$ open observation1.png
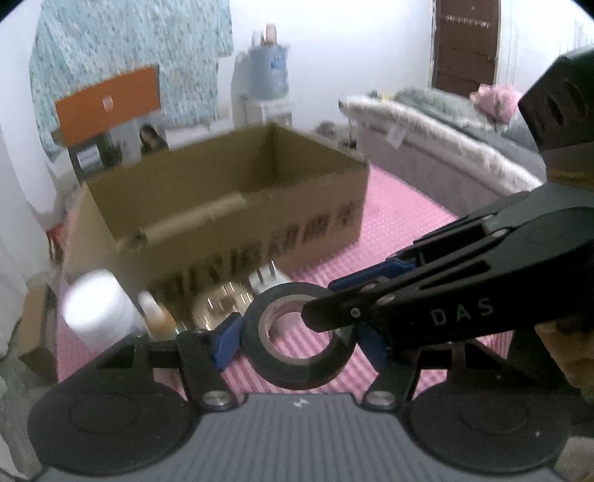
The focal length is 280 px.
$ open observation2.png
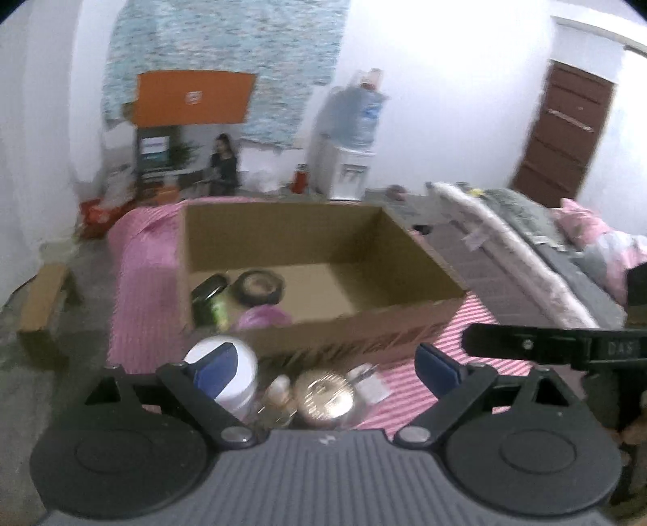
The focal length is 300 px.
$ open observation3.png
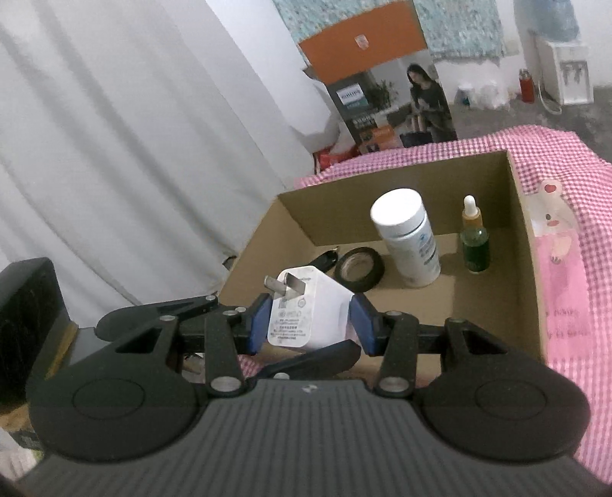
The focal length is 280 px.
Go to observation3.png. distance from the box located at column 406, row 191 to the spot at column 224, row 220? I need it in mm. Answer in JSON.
{"result_mm": 1195}

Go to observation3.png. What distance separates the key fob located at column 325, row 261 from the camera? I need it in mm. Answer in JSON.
{"result_mm": 402}

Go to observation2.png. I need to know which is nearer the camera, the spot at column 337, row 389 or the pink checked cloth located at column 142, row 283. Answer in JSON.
{"result": "spot at column 337, row 389"}

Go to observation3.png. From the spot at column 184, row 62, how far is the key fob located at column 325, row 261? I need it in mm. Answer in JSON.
{"result_mm": 1341}

